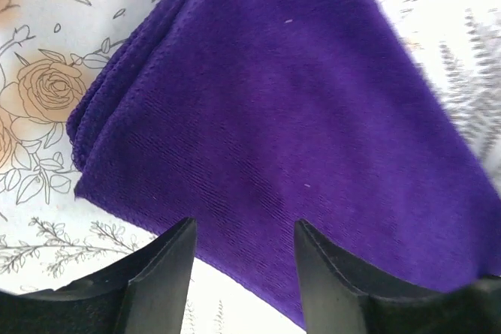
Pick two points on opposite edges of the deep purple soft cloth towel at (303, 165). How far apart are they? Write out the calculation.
True size ≈ 15.6 cm
Edge pixels: (237, 280), (386, 23)
Size in pixels = √((386 - 237)² + (280 - 23)²) = 297 px
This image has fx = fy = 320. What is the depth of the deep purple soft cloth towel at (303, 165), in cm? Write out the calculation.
Depth = focal length · true size / size in pixels = 320 · 15.6 / 297 = 16.8 cm
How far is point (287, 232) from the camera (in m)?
0.183
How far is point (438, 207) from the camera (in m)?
0.207
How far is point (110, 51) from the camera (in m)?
0.136
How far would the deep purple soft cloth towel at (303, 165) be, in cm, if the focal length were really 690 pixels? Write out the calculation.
Depth = focal length · true size / size in pixels = 690 · 15.6 / 297 = 36.2 cm
